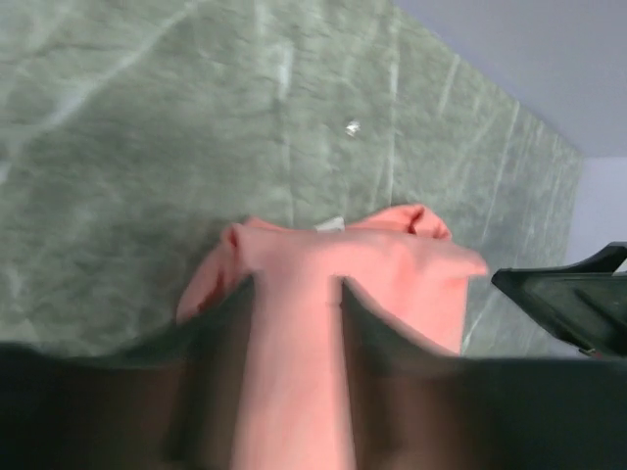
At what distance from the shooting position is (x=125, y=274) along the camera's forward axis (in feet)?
0.539

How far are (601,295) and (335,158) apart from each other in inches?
8.19

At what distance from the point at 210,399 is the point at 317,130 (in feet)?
0.581

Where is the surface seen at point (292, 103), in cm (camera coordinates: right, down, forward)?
(-1.1, -7.5, 21.3)

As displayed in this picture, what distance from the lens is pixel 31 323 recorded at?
0.469 ft

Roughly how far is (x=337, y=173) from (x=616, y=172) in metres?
0.653

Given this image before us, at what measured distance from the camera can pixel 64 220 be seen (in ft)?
0.478

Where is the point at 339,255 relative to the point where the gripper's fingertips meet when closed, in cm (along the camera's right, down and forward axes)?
(2.1, -0.8, 6.6)

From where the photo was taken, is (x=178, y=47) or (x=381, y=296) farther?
(x=381, y=296)

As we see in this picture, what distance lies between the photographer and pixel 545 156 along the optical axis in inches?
20.51

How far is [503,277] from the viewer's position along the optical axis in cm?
32.6

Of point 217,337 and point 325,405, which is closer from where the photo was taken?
point 217,337

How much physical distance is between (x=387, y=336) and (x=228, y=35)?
0.531ft

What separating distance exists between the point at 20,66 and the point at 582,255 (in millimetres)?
809

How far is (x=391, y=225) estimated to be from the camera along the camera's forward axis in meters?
0.274

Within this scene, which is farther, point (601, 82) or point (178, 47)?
point (601, 82)

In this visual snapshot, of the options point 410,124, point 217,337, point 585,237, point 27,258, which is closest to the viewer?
point 217,337

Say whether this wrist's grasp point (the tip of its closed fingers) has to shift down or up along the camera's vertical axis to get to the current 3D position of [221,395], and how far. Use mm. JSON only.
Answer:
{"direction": "down", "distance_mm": 22}

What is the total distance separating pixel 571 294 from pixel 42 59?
0.327m

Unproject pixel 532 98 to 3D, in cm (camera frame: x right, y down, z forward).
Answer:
(24.5, -15.5, 42.2)

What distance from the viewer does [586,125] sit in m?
0.499

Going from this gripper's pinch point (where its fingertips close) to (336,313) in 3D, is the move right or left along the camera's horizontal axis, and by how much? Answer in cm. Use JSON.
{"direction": "right", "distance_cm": 2.0}

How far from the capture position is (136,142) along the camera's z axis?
16.0 cm

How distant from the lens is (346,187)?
25.3 cm

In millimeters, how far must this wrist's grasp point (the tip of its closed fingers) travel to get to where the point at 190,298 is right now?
63

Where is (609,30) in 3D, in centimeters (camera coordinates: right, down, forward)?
(22.0, -15.3, 28.1)

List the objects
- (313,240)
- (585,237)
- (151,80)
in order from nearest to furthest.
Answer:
(151,80)
(313,240)
(585,237)
